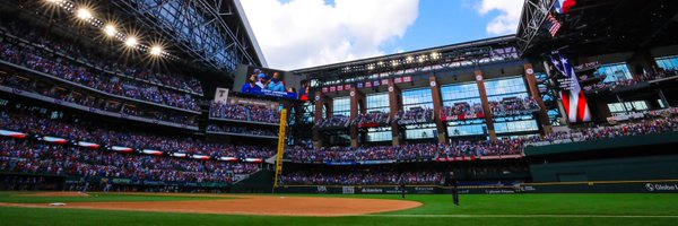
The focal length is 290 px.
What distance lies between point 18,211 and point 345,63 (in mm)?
47160

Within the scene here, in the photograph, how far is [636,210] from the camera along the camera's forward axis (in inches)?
351

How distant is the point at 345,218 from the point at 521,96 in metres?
46.7

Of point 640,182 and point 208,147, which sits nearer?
point 640,182

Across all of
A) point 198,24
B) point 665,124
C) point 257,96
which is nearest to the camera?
point 665,124

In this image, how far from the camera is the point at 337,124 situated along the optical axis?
4934cm

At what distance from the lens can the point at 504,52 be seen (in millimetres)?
45531

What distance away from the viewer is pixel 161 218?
7.21 m

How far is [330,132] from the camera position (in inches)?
2110

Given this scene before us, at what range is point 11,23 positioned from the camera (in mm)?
32531

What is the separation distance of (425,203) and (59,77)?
135 ft

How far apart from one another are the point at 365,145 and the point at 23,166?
139 ft

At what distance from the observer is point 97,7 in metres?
32.1

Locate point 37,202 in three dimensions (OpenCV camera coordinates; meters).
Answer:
(-12.60, 3.76, 12.25)

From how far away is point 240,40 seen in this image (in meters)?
53.3

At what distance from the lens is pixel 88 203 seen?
509 inches

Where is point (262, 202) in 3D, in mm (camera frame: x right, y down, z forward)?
(-4777, 5626, 18344)

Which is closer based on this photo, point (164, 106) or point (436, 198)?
point (436, 198)

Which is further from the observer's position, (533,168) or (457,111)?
(457,111)

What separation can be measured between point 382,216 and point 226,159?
40.9 meters

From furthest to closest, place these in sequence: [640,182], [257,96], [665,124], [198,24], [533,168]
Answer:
[257,96] > [198,24] > [533,168] > [665,124] > [640,182]

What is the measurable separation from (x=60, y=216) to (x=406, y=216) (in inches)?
341

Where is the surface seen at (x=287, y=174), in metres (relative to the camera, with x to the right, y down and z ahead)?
(-8.02, 9.61, 45.69)
